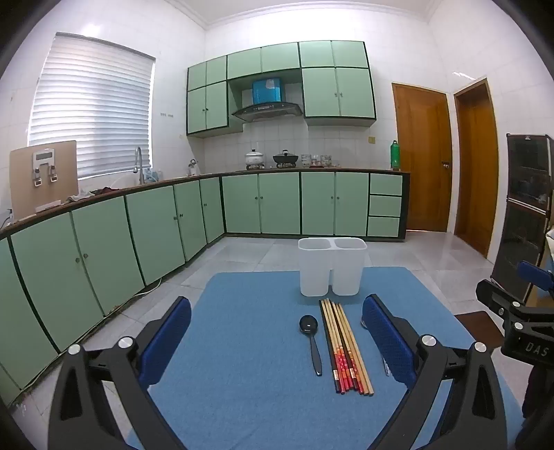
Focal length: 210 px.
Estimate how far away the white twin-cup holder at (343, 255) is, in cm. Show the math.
True size ≈ 14.2 cm
Edges: (299, 267), (363, 266)
Size in pixels = √((363 − 299)² + (267 − 266)²) = 64 px
Distance from the camera = focal length × true size ÷ size in pixels = 210 × 14.2 ÷ 64 = 46.6 cm
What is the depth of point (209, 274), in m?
1.65
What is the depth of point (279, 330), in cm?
37.3
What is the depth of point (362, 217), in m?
2.12
